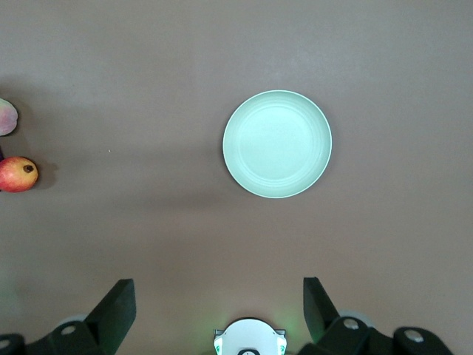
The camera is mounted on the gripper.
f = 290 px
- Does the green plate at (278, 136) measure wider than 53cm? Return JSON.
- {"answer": false}
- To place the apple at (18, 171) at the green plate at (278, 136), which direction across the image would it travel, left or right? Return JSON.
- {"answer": "right"}
